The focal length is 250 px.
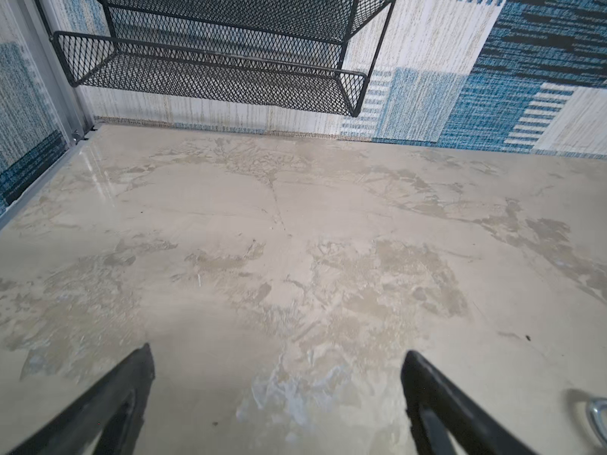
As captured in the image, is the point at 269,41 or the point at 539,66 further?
the point at 539,66

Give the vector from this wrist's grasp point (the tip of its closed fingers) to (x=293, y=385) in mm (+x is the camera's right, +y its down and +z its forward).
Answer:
(4, 49, 76)

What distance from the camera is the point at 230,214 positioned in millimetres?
270

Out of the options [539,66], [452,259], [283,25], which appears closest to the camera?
[452,259]

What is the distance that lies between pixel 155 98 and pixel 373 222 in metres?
0.372

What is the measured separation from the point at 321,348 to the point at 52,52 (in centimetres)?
47.3

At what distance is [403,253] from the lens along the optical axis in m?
0.277

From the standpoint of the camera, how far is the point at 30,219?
0.715 ft

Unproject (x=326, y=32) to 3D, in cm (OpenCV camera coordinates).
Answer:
(3.1, -25.4, 35.3)

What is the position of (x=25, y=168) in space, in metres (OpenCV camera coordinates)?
(-0.368, -0.073, 0.297)

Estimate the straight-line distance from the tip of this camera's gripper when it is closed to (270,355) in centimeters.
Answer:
9.5

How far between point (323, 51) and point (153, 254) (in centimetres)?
33.9

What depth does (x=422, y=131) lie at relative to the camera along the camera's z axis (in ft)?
1.641

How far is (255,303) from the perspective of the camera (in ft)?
0.676

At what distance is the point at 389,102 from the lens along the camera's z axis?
0.455 meters

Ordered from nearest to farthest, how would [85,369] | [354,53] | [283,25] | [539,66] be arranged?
[85,369]
[283,25]
[354,53]
[539,66]

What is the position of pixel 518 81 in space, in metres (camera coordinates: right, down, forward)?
(0.364, -0.235, 0.472)

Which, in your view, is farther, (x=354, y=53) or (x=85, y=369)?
(x=354, y=53)

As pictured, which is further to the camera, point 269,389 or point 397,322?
point 397,322

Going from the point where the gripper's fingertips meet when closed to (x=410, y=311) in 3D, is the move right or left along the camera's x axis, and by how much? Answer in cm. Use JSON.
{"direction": "right", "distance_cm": 10.0}

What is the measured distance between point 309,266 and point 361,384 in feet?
0.312

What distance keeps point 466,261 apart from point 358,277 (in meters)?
0.124

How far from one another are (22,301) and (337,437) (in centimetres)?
23.6

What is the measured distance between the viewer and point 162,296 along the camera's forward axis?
7.61 inches

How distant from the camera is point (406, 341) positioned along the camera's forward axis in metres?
0.209

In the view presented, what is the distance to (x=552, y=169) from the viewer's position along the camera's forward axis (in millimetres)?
487

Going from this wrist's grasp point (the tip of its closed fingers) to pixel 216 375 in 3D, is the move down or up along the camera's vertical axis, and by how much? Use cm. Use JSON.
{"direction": "down", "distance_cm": 4.3}
